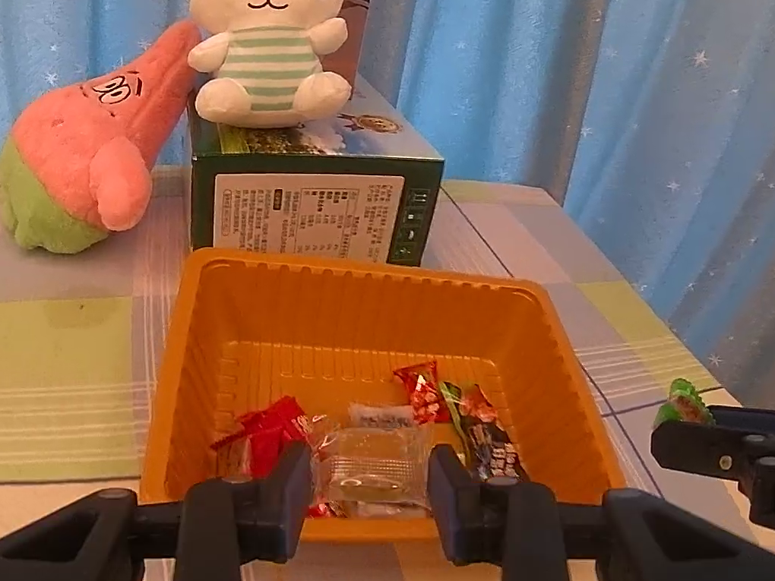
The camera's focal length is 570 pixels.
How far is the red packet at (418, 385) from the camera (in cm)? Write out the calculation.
Real size: about 4.4 cm
Edge pixels: (413, 364), (428, 422)
Apparent size = sqrt((428 - 413)^2 + (422 - 364)^2) = 60 px
Distance = focal length * real size / apparent size = 570 * 4.4 / 60 = 41.8 cm
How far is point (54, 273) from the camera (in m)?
0.44
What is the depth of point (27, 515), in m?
0.28
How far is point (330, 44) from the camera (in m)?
0.41
